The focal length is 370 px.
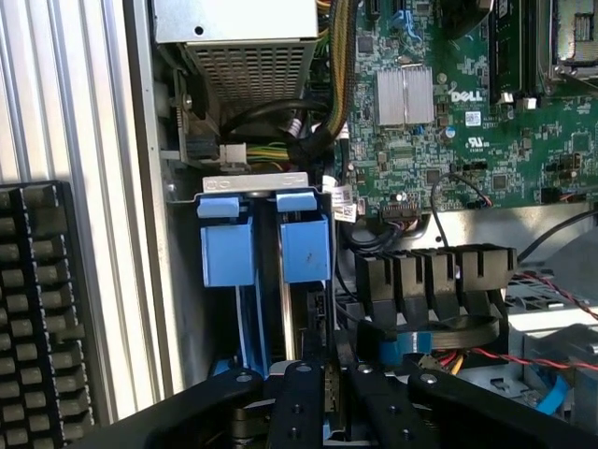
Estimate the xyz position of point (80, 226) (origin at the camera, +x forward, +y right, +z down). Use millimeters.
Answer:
(306, -183, -2)

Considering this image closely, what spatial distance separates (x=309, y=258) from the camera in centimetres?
16.1

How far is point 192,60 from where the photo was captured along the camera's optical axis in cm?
15.8

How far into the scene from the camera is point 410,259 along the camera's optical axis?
0.232 metres

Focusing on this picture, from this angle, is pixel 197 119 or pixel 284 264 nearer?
pixel 284 264

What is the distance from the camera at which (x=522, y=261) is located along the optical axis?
31.6cm

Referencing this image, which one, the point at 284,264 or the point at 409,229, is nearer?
the point at 284,264

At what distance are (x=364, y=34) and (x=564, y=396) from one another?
0.275 meters

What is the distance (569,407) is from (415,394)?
0.163 metres

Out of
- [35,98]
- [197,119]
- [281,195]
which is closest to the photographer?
[281,195]

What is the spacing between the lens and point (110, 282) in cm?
31.4

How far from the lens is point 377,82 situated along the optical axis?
0.927 feet

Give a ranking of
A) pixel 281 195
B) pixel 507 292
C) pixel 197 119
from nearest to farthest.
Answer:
1. pixel 281 195
2. pixel 197 119
3. pixel 507 292

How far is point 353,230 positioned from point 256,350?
0.139 m

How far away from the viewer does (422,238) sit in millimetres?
320

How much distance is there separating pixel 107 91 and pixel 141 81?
7.82 inches

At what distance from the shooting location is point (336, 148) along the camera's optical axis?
0.817 feet

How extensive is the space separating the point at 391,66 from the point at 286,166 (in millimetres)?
132

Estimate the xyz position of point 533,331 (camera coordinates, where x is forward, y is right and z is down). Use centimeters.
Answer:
(23.6, 15.3, 6.7)

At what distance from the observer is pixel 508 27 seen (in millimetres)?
277

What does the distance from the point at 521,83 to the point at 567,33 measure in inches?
3.01

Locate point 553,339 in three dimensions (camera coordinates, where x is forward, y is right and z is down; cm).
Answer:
(20.6, 14.5, 6.2)

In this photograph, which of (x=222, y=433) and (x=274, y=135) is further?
(x=274, y=135)
